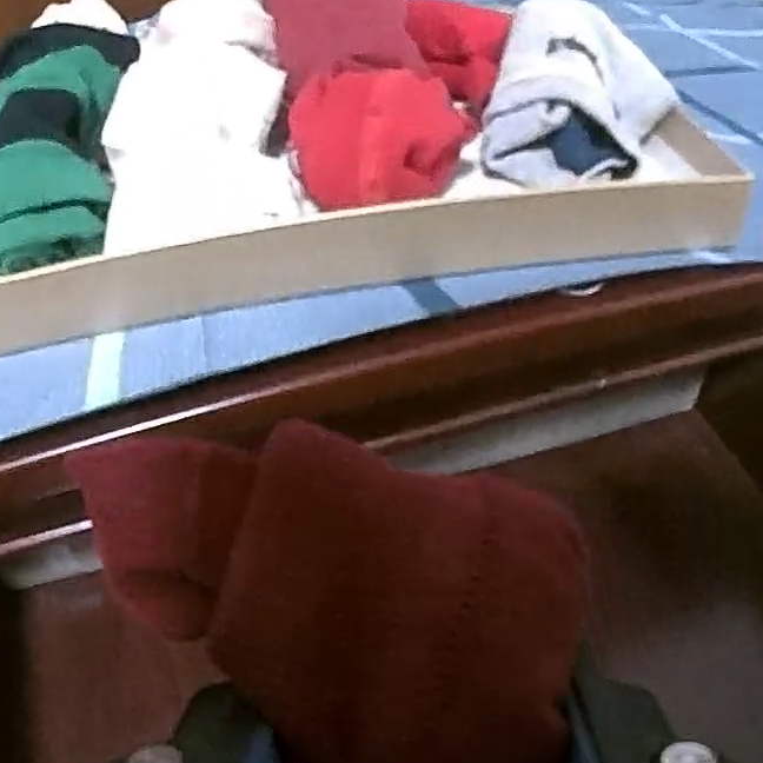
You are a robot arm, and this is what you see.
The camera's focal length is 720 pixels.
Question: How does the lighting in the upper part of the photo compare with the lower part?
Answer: Brighter at the top, darker below

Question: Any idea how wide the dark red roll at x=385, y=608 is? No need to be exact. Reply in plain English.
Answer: Looks like 4 cm.

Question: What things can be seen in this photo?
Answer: A dark red folded cloth held by a gripper, a shallow box of rolled or folded clothing in several colours, a blue patterned surface with lines, and dark brown wood.

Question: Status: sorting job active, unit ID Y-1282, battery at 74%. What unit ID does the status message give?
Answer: Y-1282

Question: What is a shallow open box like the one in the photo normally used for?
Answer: It is used for holding and organising items.

